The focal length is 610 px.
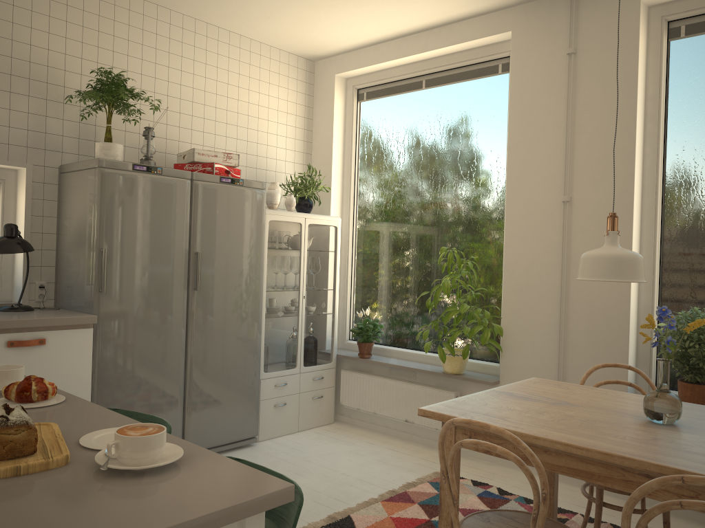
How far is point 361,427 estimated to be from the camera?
4590 millimetres

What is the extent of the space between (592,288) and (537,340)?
0.47m

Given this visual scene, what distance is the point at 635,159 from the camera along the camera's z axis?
132 inches

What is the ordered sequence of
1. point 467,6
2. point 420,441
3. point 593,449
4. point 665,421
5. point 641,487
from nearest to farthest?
1. point 641,487
2. point 593,449
3. point 665,421
4. point 467,6
5. point 420,441

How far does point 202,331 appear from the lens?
3.72 metres

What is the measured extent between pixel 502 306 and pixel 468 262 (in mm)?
356

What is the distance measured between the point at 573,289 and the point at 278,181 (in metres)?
2.39

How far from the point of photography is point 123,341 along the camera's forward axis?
3346 millimetres

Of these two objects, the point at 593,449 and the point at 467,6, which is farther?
the point at 467,6

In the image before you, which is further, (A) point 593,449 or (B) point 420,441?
(B) point 420,441

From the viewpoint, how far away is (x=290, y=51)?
4.85 metres

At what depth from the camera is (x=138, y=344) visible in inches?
134

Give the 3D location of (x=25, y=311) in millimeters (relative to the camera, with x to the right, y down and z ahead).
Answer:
(-1733, 277, 3232)

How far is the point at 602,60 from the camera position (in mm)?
3477

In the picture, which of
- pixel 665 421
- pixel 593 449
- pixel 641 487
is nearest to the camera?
pixel 641 487

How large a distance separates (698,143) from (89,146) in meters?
3.49

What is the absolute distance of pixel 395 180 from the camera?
470cm

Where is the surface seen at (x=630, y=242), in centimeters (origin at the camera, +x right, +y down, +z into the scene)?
(153, -9, 335)

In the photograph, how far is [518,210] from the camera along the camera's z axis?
3806mm

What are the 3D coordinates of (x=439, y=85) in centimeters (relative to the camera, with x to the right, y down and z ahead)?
(63, -127, 444)

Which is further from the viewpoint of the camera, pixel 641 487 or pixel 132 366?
pixel 132 366

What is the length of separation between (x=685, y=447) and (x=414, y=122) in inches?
129

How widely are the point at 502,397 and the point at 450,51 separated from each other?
2787 millimetres
